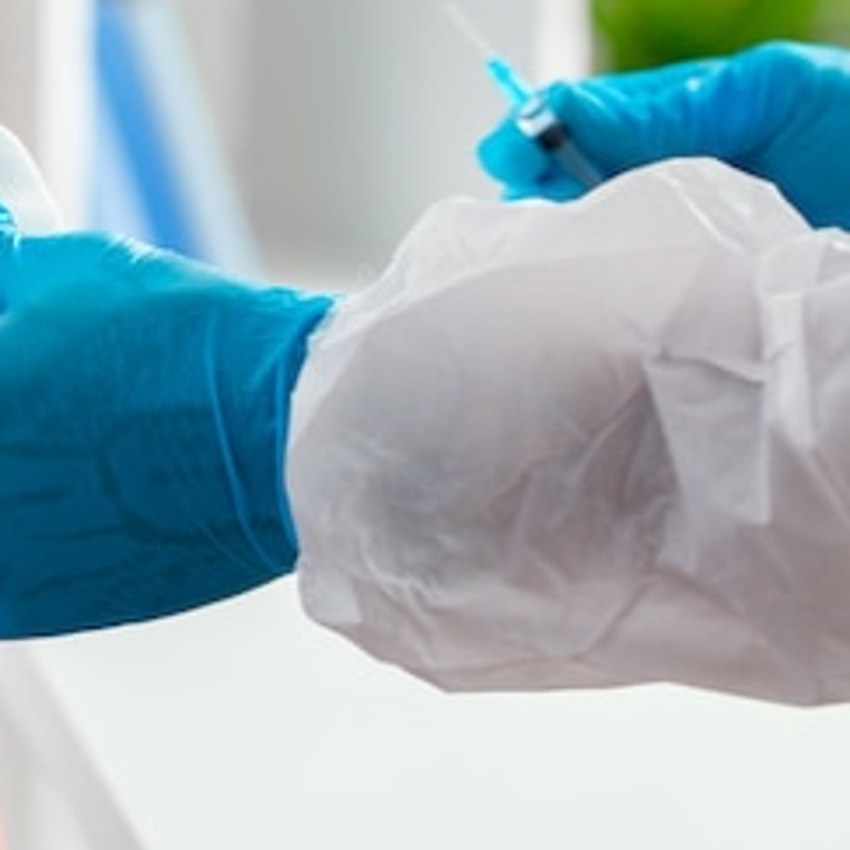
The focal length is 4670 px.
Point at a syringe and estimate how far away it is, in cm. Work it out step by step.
Pixel: (529, 106)
Edges: (445, 5), (592, 187)
Apparent size = sqrt((592 - 445)^2 + (187 - 5)^2) = 234 px
Actual size: about 7.0 cm
Depth = focal length * actual size / apparent size = 4670 * 7.0 / 234 = 139.7 cm
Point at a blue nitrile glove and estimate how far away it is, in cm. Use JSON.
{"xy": [795, 127], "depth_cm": 142.6}
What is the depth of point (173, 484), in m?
1.144
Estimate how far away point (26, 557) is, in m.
1.149
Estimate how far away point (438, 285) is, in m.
1.105
